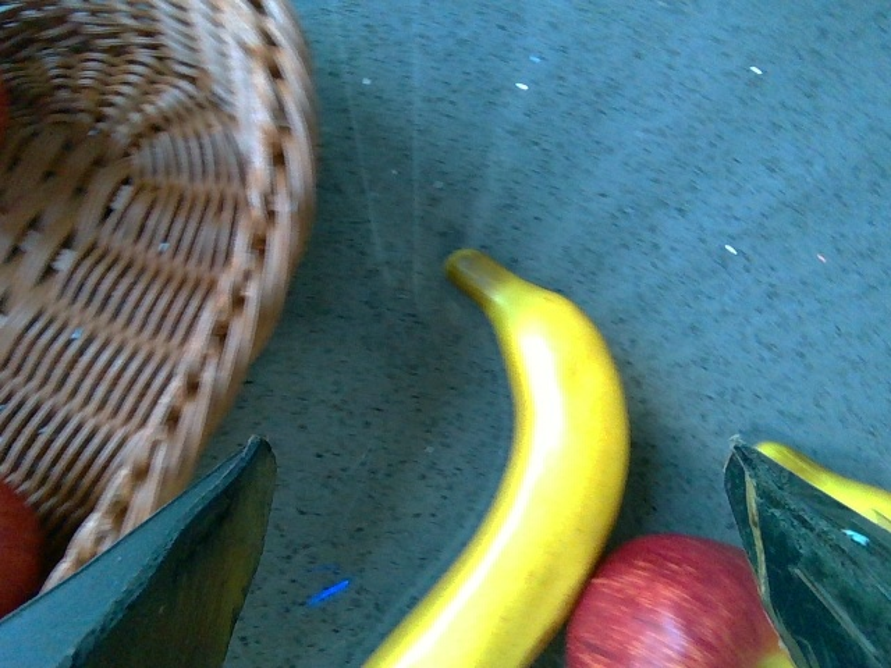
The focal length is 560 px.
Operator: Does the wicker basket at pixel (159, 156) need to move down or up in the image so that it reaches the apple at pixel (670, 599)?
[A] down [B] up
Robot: A
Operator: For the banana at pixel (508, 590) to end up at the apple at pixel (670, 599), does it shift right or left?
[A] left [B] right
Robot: B
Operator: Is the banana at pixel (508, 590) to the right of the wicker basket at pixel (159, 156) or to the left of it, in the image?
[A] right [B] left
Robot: A
